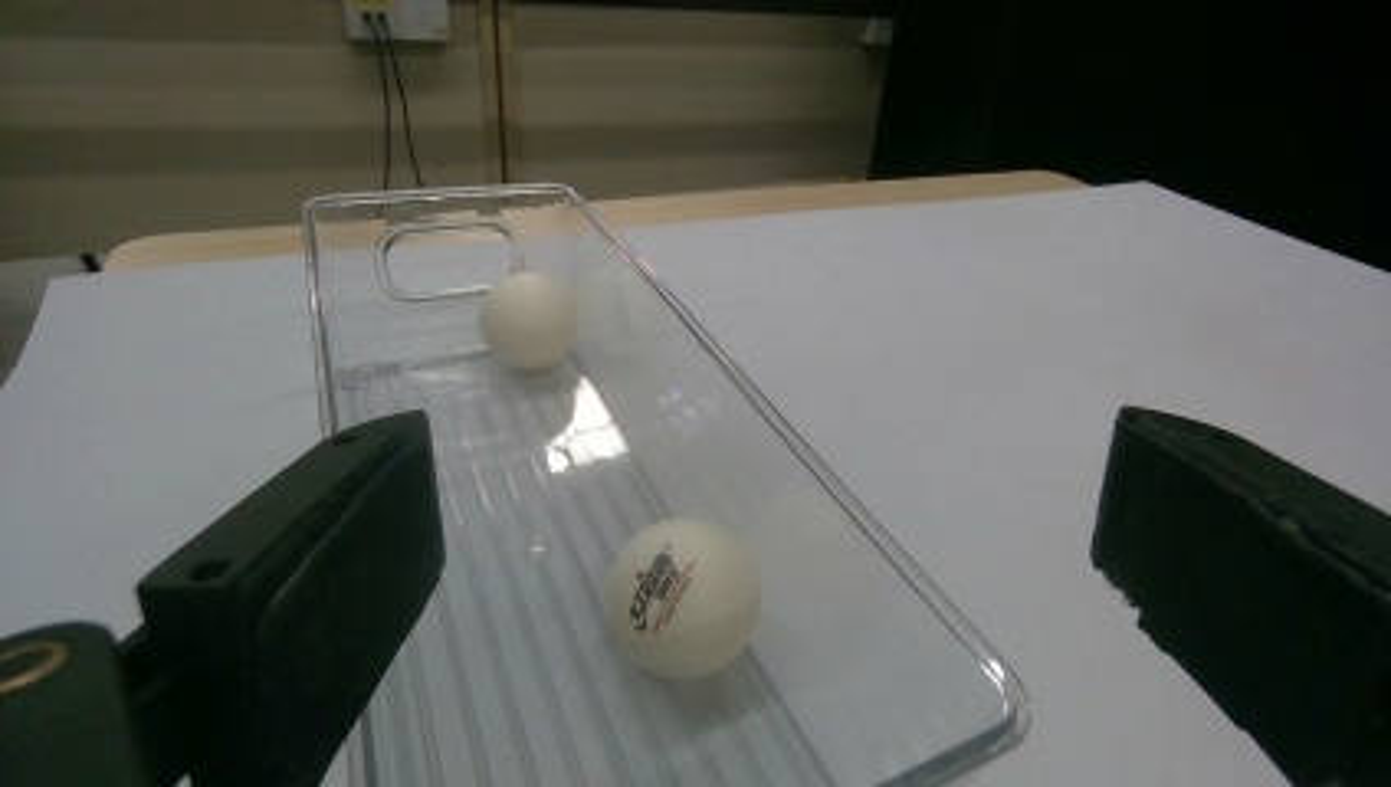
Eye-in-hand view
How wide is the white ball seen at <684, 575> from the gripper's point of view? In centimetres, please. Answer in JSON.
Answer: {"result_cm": 3.7}
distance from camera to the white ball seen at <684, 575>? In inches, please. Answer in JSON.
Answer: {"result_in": 6.7}
